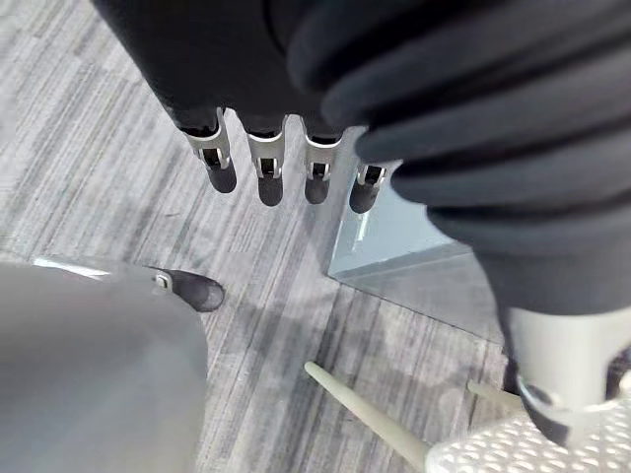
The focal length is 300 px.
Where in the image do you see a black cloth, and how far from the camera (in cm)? No black cloth in view
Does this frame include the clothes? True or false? False
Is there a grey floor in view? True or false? True
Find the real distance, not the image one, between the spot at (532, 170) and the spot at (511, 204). About 0.8 cm
